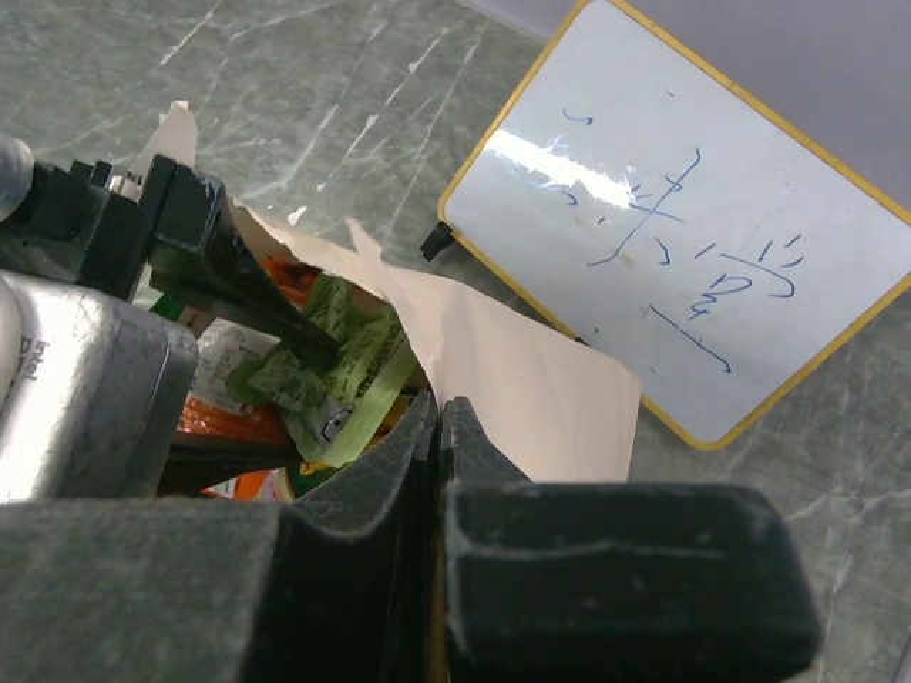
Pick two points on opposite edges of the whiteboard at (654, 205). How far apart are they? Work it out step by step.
Actual size ≈ 29.6 cm
Edge pixels: (520, 87), (824, 356)
Size in the image = sqrt((824 - 520)^2 + (356 - 87)^2) = 406 px
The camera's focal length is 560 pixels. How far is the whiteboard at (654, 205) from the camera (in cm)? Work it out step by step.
Depth = focal length * actual size / size in the image = 560 * 29.6 / 406 = 40.8 cm
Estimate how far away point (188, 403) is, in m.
0.245
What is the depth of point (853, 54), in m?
0.413
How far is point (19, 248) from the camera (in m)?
0.141
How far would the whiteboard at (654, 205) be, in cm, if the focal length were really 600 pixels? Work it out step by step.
Depth = focal length * actual size / size in the image = 600 * 29.6 / 406 = 43.7 cm
